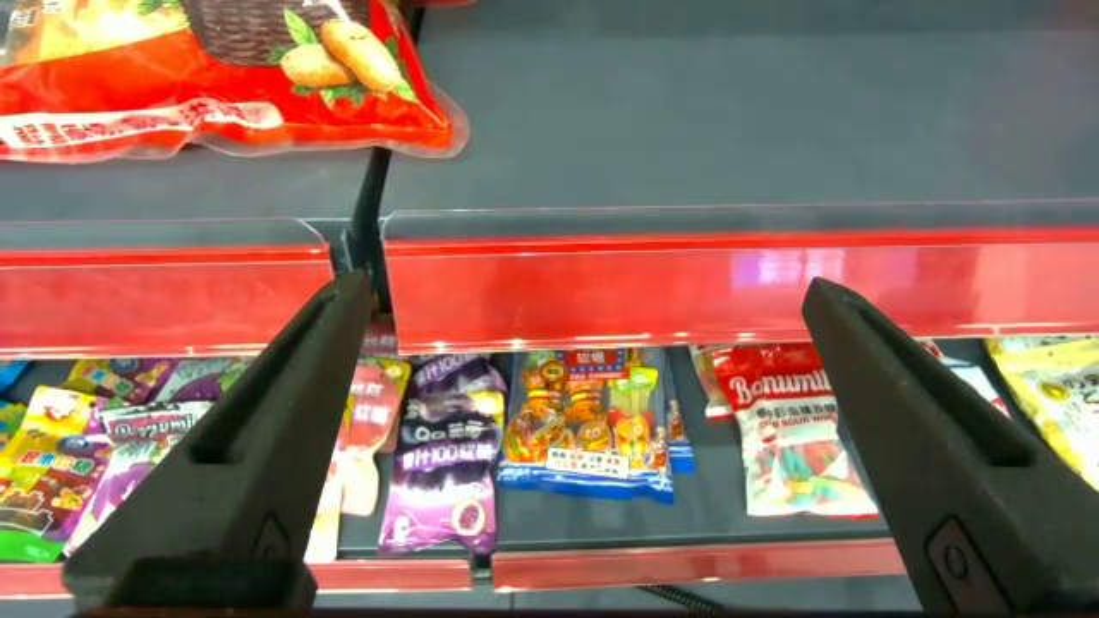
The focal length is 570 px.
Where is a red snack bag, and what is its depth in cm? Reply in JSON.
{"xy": [139, 76], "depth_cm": 19.1}
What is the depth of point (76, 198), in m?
0.170
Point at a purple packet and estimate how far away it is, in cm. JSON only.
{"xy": [440, 505], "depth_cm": 48.2}
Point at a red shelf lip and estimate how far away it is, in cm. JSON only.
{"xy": [807, 558], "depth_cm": 47.8}
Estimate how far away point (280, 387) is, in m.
0.090
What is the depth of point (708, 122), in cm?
20.9
